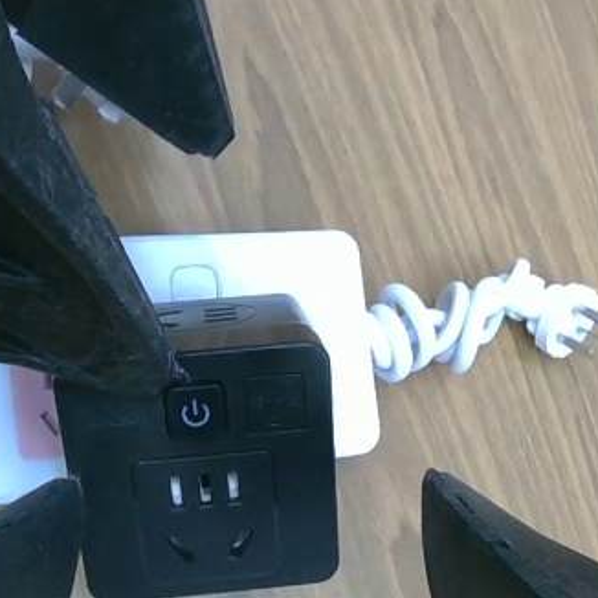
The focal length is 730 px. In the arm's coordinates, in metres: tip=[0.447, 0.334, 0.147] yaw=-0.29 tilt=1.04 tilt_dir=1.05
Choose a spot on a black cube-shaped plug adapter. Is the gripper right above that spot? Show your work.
Black cube-shaped plug adapter: at (208, 477)
Going straight down, the gripper lands at: (231, 493)
Gap right in the picture ≈ -0.005 m
Gap up in the picture ≈ 0.004 m
Picture right, in the arm's axes = (cos(yaw), sin(yaw)) = (cos(-0.29), sin(-0.29)) = (0.958, -0.286)
Picture up, in the arm's axes = (-sin(yaw), cos(yaw)) = (0.286, 0.958)
Move = gap right × picture right + gap up × picture up = -0.005 × (0.958, -0.286) + 0.004 × (0.286, 0.958) = (-0.004, 0.005) m
Target = tip + move = (0.447, 0.334) + (-0.004, 0.005) = (0.443, 0.339) m
Distance to move = √((-0.004)² + 0.005²) = 0.006 m
Lined up (within 0.02 m)? 0.006 < 0.02, so yes
